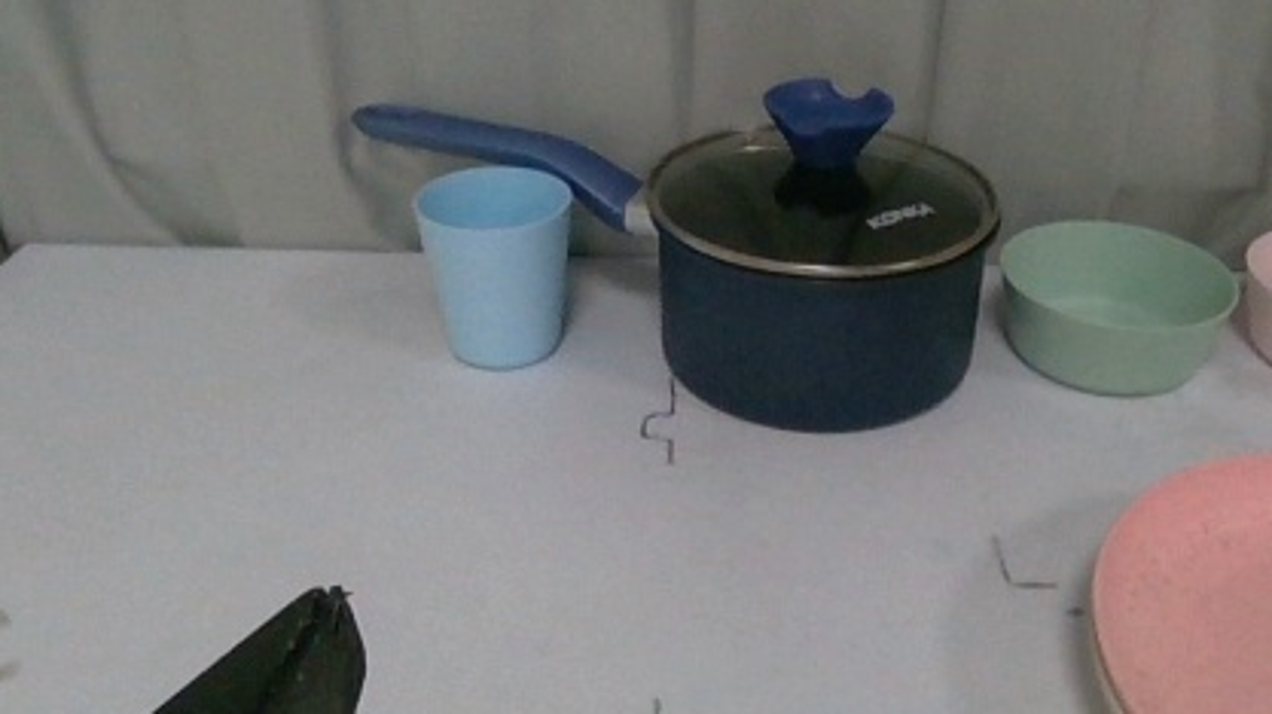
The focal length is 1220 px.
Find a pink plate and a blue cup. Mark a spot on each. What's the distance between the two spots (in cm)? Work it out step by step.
Pink plate: pixel (1239, 572), depth ≈ 47.1 cm
Blue cup: pixel (492, 266), depth ≈ 57.5 cm
Offset across the image ≈ 33.3 cm
Depth offset = 57.5 - 47.1 = 10.4 cm
Straight-line distance = sqrt(offset across the image^2 + depth offset^2) = sqrt(33.3^2 + 10.4^2) = 34.9 cm
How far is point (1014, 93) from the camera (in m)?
0.639
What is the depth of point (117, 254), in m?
0.712
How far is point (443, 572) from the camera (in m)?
0.489
